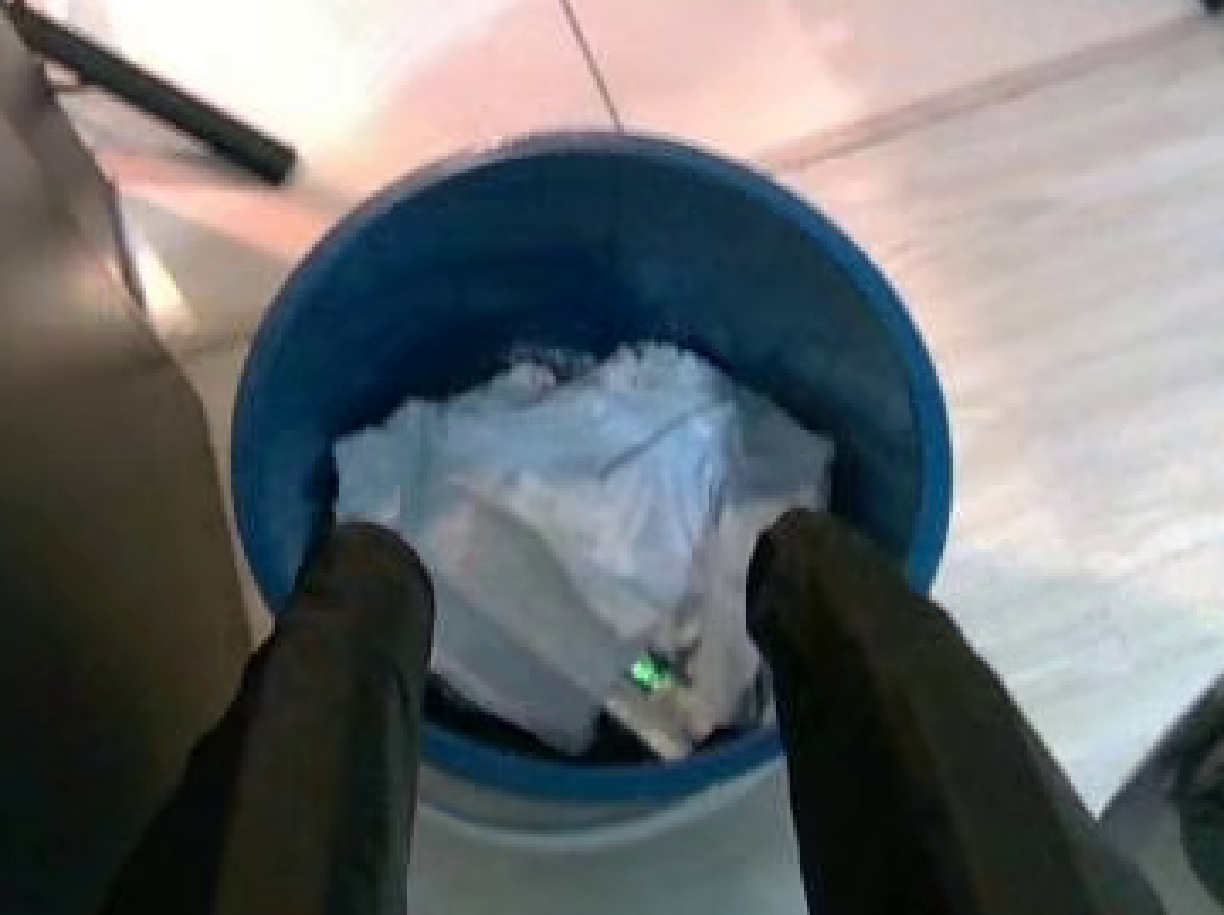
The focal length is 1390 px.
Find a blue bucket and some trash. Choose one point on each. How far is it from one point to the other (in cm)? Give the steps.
Blue bucket: pixel (591, 242), depth ≈ 65.8 cm
Trash: pixel (584, 503), depth ≈ 67.2 cm
Difference across the image ≈ 12.5 cm
Depth difference = 67.2 - 65.8 = 1.4 cm
Straight-line distance = √(difference across the image² + depth difference²) = √(12.5² + 1.4²) = 12.6 cm
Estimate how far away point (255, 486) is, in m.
0.565
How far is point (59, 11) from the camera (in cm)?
99.2
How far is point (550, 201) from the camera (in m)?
0.628
